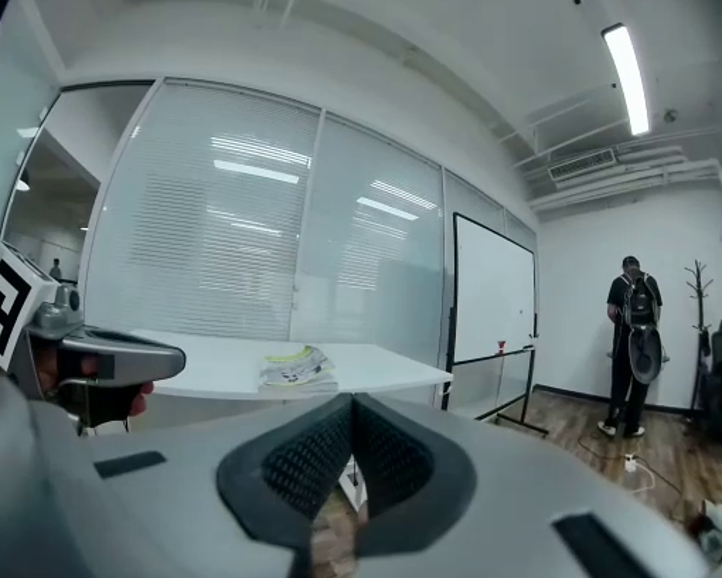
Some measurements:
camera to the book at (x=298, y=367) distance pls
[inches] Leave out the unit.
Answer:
22
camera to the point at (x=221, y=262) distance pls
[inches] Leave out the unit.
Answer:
35
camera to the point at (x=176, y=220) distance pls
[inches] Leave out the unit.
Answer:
31
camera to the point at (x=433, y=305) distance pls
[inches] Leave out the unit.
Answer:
58
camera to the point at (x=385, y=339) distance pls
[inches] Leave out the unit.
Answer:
50
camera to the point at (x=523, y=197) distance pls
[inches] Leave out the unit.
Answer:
94
